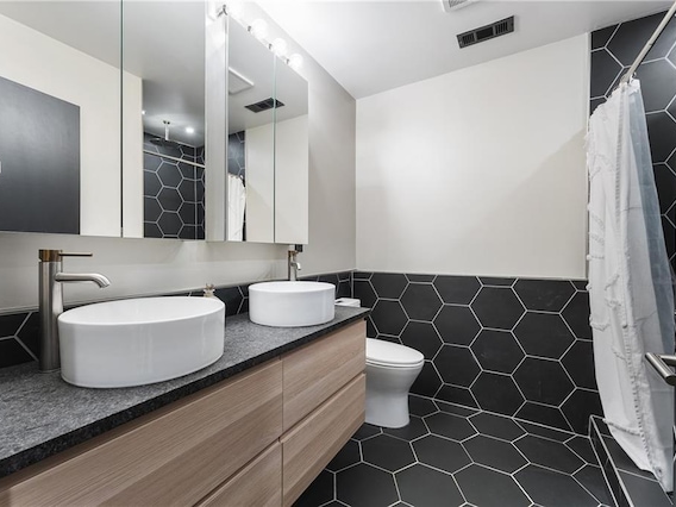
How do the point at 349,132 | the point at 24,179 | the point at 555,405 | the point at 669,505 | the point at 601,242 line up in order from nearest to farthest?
the point at 24,179
the point at 669,505
the point at 601,242
the point at 555,405
the point at 349,132

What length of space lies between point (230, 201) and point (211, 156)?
0.72 ft

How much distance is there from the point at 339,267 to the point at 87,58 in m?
1.85

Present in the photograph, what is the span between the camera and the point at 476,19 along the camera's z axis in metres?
1.85

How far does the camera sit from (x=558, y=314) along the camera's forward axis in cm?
205

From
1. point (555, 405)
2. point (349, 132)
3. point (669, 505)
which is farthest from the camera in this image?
point (349, 132)

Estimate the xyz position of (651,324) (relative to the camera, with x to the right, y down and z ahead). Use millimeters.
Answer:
(1284, 291, 1378)

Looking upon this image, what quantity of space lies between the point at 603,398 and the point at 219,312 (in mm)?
1809

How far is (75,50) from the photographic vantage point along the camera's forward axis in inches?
38.6

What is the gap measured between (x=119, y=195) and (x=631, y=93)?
218cm

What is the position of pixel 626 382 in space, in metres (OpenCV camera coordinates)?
(1.23, 0.55, 1.43)

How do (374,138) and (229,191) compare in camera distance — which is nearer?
(229,191)

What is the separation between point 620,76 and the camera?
6.24ft

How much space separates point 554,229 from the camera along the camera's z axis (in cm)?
207

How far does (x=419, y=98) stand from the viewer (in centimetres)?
248

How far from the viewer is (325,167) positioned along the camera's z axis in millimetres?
2322

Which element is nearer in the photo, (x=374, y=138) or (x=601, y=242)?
(x=601, y=242)

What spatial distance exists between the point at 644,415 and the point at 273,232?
1.86m

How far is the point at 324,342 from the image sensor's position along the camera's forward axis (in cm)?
131

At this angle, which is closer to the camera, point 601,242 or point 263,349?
point 263,349

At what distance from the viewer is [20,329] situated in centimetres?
86

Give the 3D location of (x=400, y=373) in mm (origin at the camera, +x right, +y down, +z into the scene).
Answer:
(355, 685, 1874)

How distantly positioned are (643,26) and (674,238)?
1519 mm
